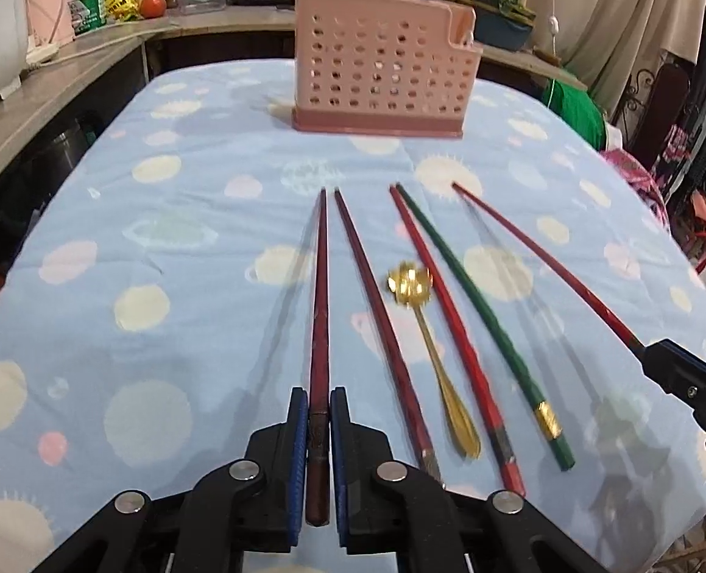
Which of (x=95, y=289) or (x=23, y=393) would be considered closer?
(x=23, y=393)

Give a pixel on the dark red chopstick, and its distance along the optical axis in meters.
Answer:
(319, 295), 0.212 meters

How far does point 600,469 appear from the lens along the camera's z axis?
0.16 m

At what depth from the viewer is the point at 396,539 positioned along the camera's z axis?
0.203 ft

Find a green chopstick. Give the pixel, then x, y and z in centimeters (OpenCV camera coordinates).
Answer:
[495, 325], at (8.6, 2.3, 21.4)

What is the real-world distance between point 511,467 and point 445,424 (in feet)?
0.14

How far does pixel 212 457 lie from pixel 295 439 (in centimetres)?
8.5

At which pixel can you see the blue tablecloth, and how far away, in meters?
(196, 271), 0.216 meters

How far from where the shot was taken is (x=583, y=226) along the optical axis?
1.011ft

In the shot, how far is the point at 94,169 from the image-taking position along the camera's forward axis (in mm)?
280

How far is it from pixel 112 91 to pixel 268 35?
35.5 cm

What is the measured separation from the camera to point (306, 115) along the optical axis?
34.1 centimetres

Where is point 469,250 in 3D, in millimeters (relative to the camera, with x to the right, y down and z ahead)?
(84, -26, 259)

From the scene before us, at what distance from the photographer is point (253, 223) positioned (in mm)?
249

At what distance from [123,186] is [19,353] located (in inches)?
6.55

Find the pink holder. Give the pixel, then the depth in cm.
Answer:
[379, 70], 31.0 cm

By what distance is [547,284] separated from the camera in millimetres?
250

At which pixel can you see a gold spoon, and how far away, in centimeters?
(430, 356), 19.9 centimeters

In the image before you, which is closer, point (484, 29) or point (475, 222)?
point (475, 222)

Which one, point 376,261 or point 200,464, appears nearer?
point 200,464

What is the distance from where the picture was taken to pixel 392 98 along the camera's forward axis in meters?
0.34

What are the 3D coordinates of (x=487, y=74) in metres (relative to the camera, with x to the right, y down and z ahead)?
(0.378, -0.578, 0.863)
